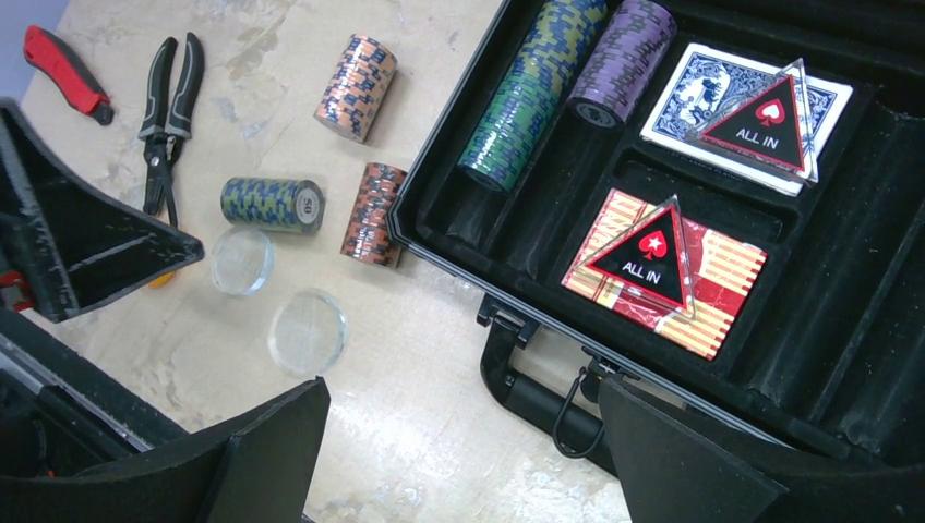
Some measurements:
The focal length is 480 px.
(1) Can you see if the pliers at (x=165, y=131) is left of the fingertips? Write 1 for yes and 0 for no.
Solution: 1
(2) After going 200 mm forward, am I still short of the pliers at (x=165, y=131)? Write 1 for yes and 0 for no.
Solution: 1
